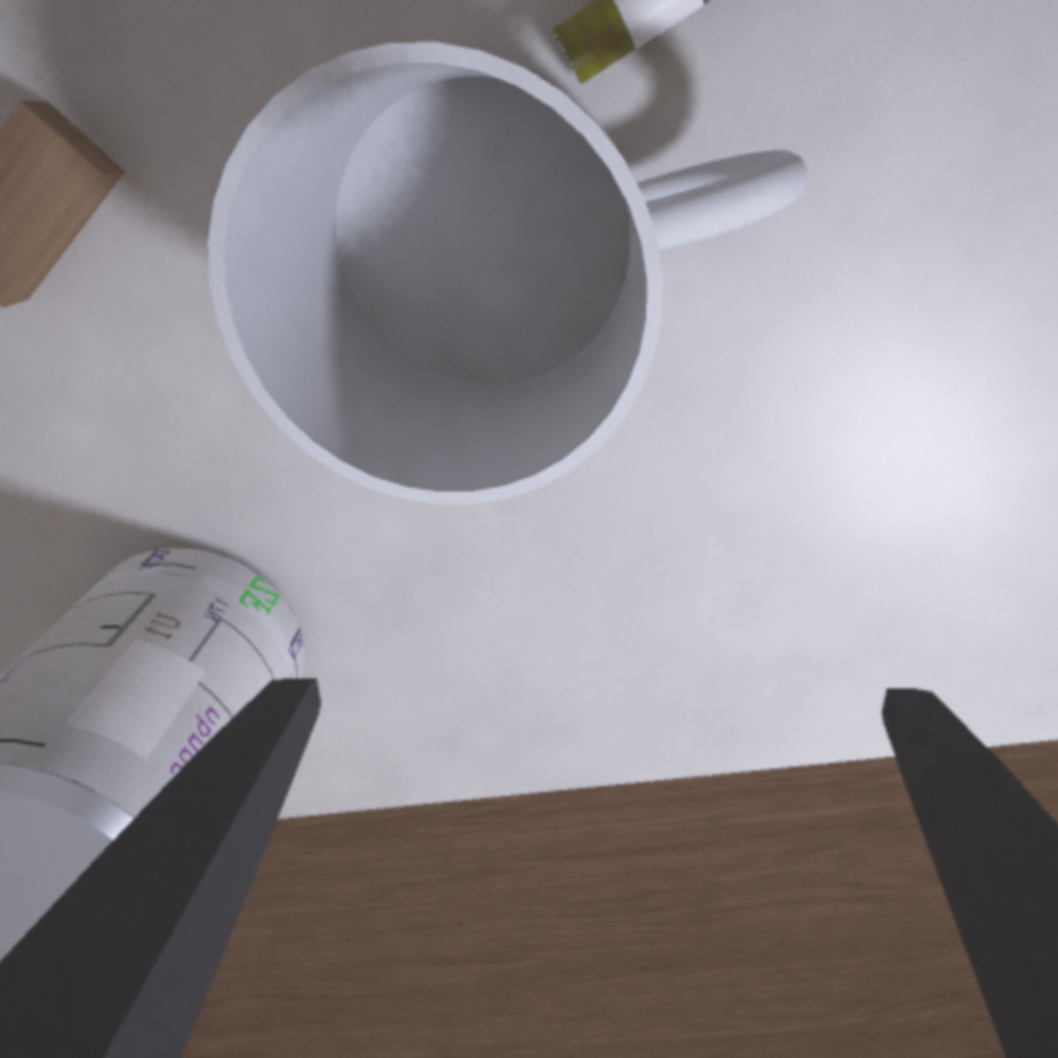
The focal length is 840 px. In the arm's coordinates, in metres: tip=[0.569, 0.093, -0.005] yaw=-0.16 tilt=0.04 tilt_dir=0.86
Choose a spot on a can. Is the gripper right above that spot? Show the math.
Can: pixel (77, 743)
Spot straight below the gripper: (596, 448)
Error right in the image ≈ -0.121 m
Error up in the image ≈ -0.070 m
Image right, in the arm's axes = (cos(yaw), sin(yaw)) = (cos(-0.16), sin(-0.16)) = (0.987, -0.159)
Image up, in the arm's axes = (-sin(yaw), cos(yaw)) = (0.159, 0.987)
Move = error right × image right + error up × image up = -0.121 × (0.987, -0.159) + (-0.070) × (0.159, 0.987) = (-0.131, -0.050) m
Goal = tip + move = (0.569, 0.093) + (-0.131, -0.050) = (0.438, 0.043) m
Distance to move = √((-0.131)² + (-0.050)²) = 0.140 m
Lined up (within 0.02 m)? 0.140 ≥ 0.02, so no
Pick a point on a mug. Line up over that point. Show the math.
Mug: pixel (453, 269)
Spot straight below the gripper: (596, 448)
Error right in the image ≈ -0.040 m
Error up in the image ≈ 0.023 m
Image right, in the arm's axes = (cos(yaw), sin(yaw)) = (cos(-0.16), sin(-0.16)) = (0.987, -0.159)
Image up, in the arm's axes = (-sin(yaw), cos(yaw)) = (0.159, 0.987)
Move = error right × image right + error up × image up = -0.040 × (0.987, -0.159) + 0.023 × (0.159, 0.987) = (-0.036, 0.029) m
Goal = tip + move = (0.569, 0.093) + (-0.036, 0.029) = (0.533, 0.122) m
Distance to move = √((-0.036)² + 0.029²) = 0.046 m
Lined up to begin with (within 0.02 m)? 0.046 ≥ 0.02, so no
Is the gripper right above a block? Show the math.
Block: pixel (24, 202)
Spot straight below the gripper: (596, 448)
Error right in the image ≈ -0.151 m
Error up in the image ≈ 0.040 m
Image right, in the arm's axes = (cos(yaw), sin(yaw)) = (cos(-0.16), sin(-0.16)) = (0.987, -0.159)
Image up, in the arm's axes = (-sin(yaw), cos(yaw)) = (0.159, 0.987)
Move = error right × image right + error up × image up = -0.151 × (0.987, -0.159) + 0.040 × (0.159, 0.987) = (-0.143, 0.063) m
Goal = tip + move = (0.569, 0.093) + (-0.143, 0.063) = (0.426, 0.156) m
Distance to move = √((-0.143)² + 0.063²) = 0.156 m
Lined up (within 0.02 m)? 0.156 ≥ 0.02, so no
